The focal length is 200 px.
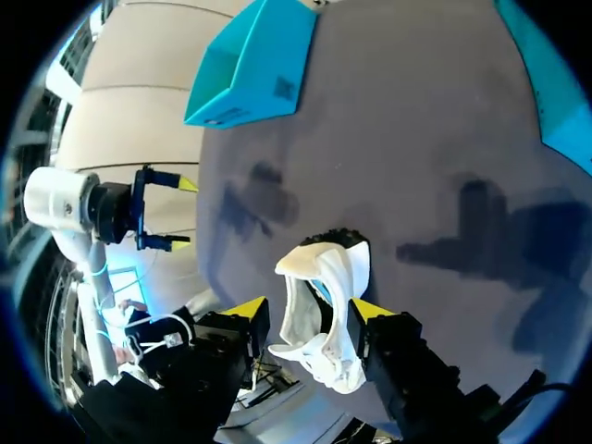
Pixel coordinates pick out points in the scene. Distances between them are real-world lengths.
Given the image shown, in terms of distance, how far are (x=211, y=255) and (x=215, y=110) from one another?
1.794 ft

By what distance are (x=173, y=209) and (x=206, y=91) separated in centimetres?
130.8

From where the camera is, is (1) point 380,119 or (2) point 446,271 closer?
(2) point 446,271

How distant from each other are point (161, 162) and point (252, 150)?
1212 mm

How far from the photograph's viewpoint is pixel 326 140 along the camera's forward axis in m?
0.291

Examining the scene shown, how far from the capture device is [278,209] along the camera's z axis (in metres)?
0.383

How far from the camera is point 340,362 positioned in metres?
0.200

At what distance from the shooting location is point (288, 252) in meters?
0.379

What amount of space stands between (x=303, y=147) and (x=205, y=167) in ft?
1.713

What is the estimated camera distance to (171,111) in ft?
3.505

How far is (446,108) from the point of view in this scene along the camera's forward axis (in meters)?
0.164

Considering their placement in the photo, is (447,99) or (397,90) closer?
(447,99)

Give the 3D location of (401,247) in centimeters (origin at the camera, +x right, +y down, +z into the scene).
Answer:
(12.2, 2.6, 23.4)

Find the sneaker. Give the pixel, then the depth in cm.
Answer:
(325, 277), 20.7 cm

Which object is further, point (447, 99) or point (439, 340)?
point (439, 340)

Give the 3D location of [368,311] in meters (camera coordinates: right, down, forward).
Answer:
(0.032, 0.045, 0.095)

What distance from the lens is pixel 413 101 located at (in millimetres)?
190

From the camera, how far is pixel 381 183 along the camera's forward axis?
0.243m
